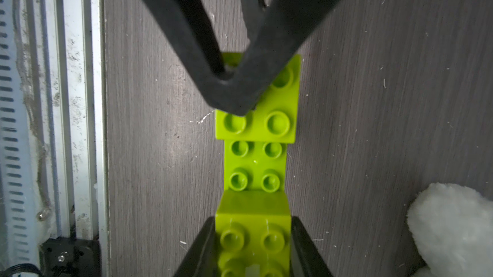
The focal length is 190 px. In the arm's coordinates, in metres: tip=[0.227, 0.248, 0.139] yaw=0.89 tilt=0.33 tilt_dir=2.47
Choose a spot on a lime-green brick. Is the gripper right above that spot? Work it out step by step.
Lime-green brick: pixel (254, 160)
Spot straight below the gripper: (258, 146)
Gap right in the image ~ -0.003 m
Gap up in the image ~ 0.030 m (measured parallel to the ground, though from here the point appears below the landing spot)
Image right, in the arm's axes = (cos(yaw), sin(yaw)) = (cos(0.89), sin(0.89)) = (0.629, 0.777)
Image up, in the arm's axes = (-sin(yaw), cos(yaw)) = (-0.777, 0.629)
Move = gap right * image right + gap up * image up = -0.003 * (0.629, 0.777) + 0.030 * (-0.777, 0.629) = (-0.025, 0.017) m
New position = tip + move = (0.227, 0.248) + (-0.025, 0.017) = (0.202, 0.265) m
Length of the move = sqrt((-0.025)**2 + 0.017**2) = 0.030 m
Lined up (within 0.02 m)? 0.030 >= 0.02, so no
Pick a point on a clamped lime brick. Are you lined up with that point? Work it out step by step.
Clamped lime brick: pixel (269, 123)
Spot straight below the gripper: (258, 146)
Gap right in the image ~ 0.004 m
Gap up in the image ~ 0.049 m
Image right, in the arm's axes = (cos(yaw), sin(yaw)) = (cos(0.89), sin(0.89)) = (0.629, 0.777)
Image up, in the arm's axes = (-sin(yaw), cos(yaw)) = (-0.777, 0.629)
Move = gap right * image right + gap up * image up = 0.004 * (0.629, 0.777) + 0.049 * (-0.777, 0.629) = (-0.036, 0.034) m
New position = tip + move = (0.227, 0.248) + (-0.036, 0.034) = (0.191, 0.282) m
Length of the move = sqrt((-0.036)**2 + 0.034**2) = 0.050 m
Lined up (within 0.02 m)? 0.050 >= 0.02, so no
